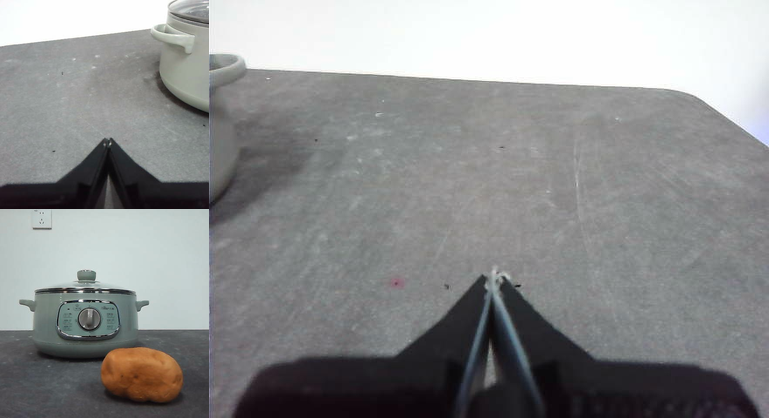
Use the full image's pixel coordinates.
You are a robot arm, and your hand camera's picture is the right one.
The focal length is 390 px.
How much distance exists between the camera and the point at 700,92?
744 mm

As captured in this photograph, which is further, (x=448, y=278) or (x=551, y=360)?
(x=448, y=278)

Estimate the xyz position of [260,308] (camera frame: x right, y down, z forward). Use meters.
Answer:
(-0.155, 0.066, 0.261)

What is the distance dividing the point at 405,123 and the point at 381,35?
23.4cm

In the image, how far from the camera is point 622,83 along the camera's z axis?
0.731 metres

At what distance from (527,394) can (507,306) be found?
0.029 metres

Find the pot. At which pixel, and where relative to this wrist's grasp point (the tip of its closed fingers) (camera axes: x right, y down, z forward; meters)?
[220,121], offset (-0.233, -0.103, 0.210)

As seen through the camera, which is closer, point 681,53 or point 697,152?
point 697,152

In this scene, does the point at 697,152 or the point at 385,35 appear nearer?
the point at 697,152

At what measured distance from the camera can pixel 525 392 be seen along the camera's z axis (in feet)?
0.252

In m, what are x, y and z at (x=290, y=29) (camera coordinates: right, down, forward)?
(-0.341, -0.297, 0.655)

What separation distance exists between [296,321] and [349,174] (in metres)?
0.192

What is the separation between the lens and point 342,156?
0.444 metres

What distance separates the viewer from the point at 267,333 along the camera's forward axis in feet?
0.805

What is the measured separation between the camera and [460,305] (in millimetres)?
103

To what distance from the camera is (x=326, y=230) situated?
333mm

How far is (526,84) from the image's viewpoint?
0.718m
